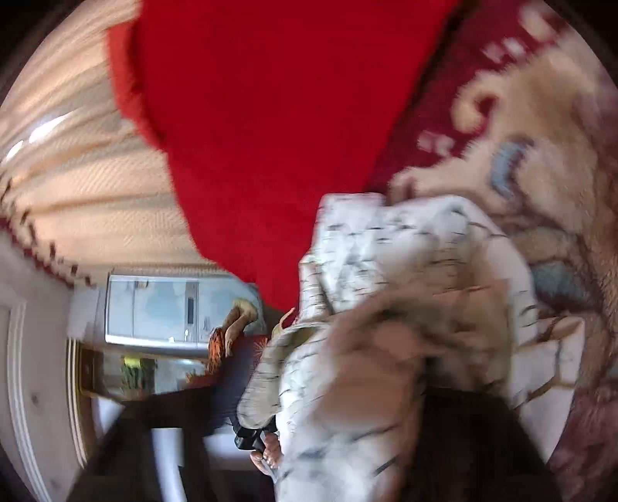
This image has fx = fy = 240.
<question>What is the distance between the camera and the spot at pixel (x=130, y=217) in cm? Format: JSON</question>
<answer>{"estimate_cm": 86.6}</answer>
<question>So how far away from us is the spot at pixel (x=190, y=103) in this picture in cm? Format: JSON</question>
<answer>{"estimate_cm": 28.7}</answer>
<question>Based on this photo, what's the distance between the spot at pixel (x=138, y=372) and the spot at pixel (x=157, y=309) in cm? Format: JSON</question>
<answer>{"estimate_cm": 70.5}</answer>
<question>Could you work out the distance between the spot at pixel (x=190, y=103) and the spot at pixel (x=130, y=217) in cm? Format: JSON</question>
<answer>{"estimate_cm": 88.0}</answer>
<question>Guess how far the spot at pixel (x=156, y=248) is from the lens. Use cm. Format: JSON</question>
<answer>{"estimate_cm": 111.7}</answer>
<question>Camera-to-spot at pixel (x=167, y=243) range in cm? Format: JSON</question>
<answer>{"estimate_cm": 110.0}</answer>
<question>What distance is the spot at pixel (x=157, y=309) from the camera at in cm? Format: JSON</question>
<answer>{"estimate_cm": 126.8}</answer>
